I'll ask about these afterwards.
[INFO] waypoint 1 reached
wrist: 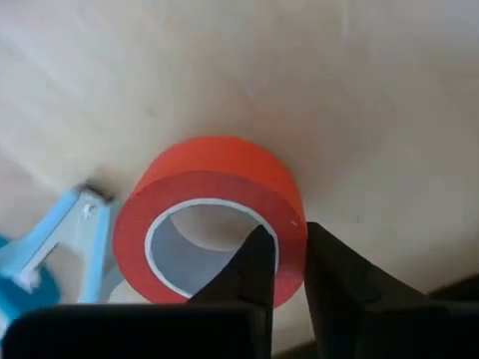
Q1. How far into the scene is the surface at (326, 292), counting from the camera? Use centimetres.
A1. The surface at (326, 292) sits about 8 cm away.

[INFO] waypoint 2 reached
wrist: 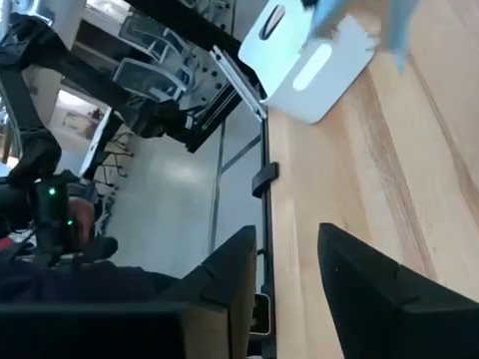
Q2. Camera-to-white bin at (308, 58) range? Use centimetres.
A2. I'd say 35 cm.

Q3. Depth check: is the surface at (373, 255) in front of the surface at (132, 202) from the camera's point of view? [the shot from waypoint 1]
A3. no

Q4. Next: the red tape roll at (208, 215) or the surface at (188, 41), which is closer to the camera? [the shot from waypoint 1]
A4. The surface at (188, 41) sits closer.

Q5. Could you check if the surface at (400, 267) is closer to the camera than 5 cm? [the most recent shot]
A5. no

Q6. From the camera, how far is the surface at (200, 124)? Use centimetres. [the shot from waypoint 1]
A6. Maybe 12 cm.

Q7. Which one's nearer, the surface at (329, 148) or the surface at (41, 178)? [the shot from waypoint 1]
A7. The surface at (329, 148) is nearer the lens.

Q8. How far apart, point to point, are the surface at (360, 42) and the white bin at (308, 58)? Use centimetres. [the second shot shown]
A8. Around 6 cm.

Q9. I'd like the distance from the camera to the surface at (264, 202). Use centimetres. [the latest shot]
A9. Its depth is about 45 cm.

